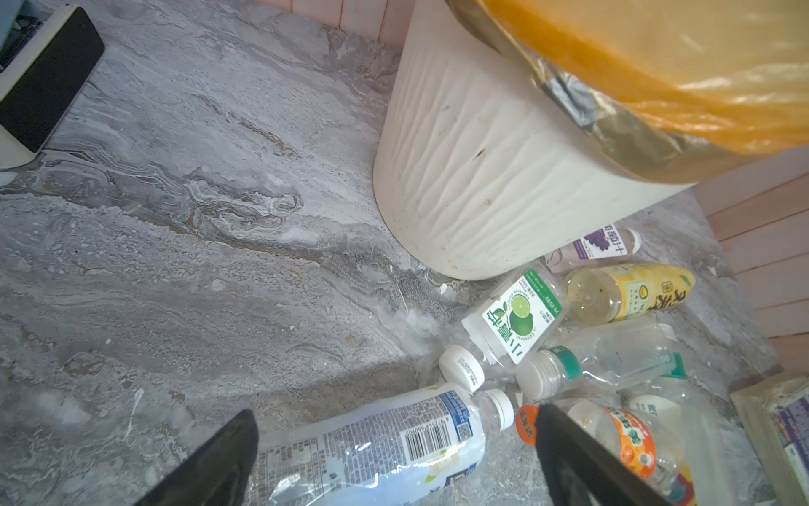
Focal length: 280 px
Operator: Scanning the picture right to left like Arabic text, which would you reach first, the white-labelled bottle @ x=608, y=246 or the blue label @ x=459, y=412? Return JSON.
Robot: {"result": "the white-labelled bottle"}
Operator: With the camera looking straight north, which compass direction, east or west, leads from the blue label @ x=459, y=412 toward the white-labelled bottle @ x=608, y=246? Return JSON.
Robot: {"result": "east"}
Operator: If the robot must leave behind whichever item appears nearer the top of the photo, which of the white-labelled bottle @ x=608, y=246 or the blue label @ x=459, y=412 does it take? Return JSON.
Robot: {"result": "the blue label"}
